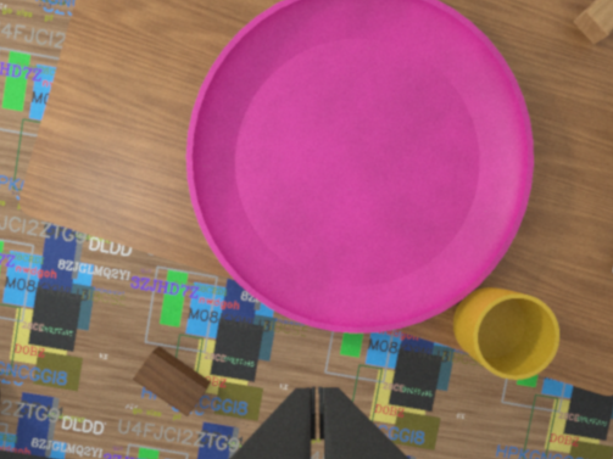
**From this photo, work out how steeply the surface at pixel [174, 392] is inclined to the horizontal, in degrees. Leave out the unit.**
0

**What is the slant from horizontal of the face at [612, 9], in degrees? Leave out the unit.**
0

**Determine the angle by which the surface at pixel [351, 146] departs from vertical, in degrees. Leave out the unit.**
90

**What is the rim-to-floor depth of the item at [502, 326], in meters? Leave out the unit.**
0.06

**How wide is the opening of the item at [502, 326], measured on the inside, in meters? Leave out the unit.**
0.06

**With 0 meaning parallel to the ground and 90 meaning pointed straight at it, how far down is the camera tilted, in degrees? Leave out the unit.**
89

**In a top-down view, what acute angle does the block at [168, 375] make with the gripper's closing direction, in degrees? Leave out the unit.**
36

